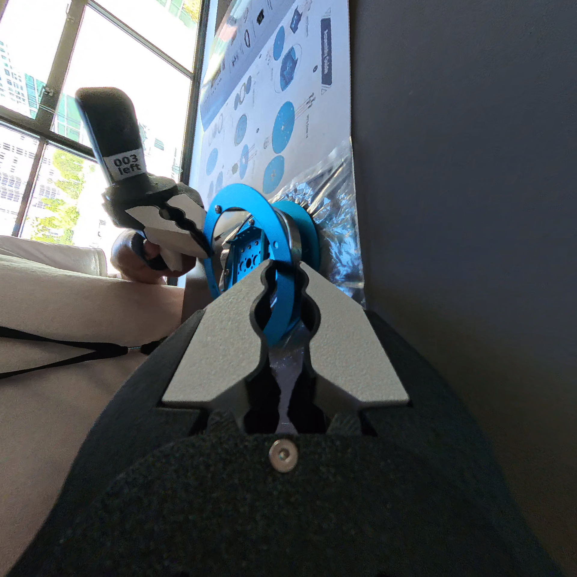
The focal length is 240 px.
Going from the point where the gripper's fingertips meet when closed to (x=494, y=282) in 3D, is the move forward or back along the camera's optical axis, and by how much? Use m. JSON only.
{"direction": "back", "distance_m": 0.058}

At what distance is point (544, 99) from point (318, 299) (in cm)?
11.3

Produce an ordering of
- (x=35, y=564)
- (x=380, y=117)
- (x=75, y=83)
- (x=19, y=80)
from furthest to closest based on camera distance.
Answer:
(x=75, y=83), (x=19, y=80), (x=380, y=117), (x=35, y=564)

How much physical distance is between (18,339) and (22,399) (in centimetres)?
6.5

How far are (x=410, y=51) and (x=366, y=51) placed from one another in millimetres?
40

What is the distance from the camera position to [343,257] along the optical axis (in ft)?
0.49

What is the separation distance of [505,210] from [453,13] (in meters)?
0.11

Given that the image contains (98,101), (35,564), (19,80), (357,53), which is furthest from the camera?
(19,80)

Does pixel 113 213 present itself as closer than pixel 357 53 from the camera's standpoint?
No

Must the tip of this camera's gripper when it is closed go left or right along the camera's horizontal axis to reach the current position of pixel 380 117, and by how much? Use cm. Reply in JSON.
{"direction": "right", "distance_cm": 5.6}

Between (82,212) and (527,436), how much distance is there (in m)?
2.28

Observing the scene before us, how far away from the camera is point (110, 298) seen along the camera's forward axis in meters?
0.33

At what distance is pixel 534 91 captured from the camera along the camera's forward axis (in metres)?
0.09

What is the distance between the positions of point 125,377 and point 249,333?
1.013 feet

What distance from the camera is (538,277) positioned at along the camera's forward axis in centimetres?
8.5

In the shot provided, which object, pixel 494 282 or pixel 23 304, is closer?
pixel 494 282

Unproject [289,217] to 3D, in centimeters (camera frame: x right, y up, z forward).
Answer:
(0.1, 4.7, 16.1)

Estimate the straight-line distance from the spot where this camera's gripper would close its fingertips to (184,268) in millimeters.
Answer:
191

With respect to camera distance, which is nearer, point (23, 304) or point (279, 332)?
point (279, 332)

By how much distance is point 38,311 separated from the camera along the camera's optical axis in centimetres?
28.4

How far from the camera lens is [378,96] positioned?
0.15 metres

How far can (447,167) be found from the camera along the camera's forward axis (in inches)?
4.45

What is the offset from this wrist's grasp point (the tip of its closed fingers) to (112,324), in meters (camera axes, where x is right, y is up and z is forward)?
(-0.230, -0.062, 0.165)

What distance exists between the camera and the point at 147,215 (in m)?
0.23

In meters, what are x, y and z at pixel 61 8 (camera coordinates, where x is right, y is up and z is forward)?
(-1.560, 1.928, 1.666)

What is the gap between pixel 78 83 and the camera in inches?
66.88

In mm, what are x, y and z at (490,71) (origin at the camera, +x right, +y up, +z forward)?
(88, 95, 106)
